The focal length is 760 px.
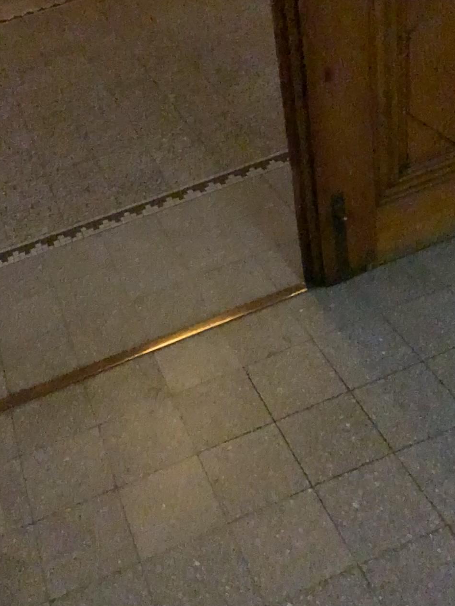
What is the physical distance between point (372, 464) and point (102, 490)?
616 millimetres

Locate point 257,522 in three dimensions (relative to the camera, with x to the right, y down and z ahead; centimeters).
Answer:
(6, 47, 165)

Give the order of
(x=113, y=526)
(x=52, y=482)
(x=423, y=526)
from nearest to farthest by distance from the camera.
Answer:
(x=423, y=526) → (x=113, y=526) → (x=52, y=482)

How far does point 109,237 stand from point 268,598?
1365 mm

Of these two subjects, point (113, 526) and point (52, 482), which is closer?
point (113, 526)

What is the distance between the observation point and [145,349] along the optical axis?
6.89 ft

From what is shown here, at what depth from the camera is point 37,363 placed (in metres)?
2.12

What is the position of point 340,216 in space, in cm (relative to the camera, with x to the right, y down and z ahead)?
(30, -23, 204)

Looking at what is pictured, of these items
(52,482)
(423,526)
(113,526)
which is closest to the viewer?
(423,526)

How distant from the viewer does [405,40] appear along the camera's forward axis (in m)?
1.79

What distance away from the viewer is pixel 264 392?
192 cm

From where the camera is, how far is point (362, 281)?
2.17m

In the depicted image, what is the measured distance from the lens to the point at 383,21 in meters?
1.73

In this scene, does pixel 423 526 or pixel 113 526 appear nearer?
pixel 423 526

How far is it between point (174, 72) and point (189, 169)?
857 mm

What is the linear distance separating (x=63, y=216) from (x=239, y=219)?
654mm

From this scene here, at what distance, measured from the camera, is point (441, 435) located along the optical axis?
1.75 meters

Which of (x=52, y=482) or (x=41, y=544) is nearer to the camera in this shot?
(x=41, y=544)

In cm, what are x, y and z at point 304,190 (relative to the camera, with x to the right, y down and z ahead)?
(20, -29, 195)

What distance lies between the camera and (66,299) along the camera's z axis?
232 cm

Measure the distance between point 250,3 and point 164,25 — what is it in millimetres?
467

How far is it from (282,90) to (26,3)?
336 cm

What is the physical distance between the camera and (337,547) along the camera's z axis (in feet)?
5.19
